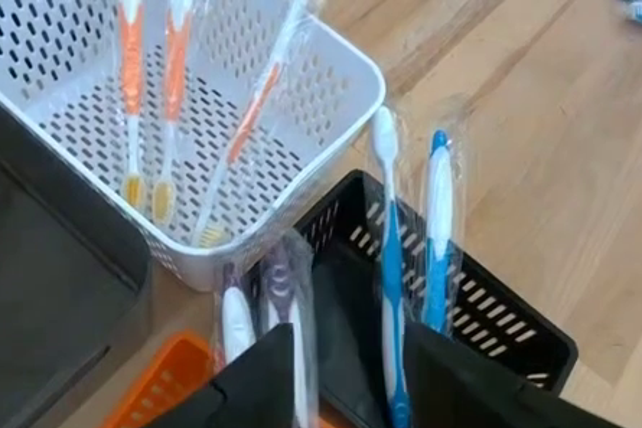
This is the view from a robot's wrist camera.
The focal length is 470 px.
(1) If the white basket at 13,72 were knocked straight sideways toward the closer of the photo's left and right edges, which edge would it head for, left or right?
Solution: left
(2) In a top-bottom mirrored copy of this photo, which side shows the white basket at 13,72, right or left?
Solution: left
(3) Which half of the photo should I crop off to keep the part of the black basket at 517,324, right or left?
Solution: left
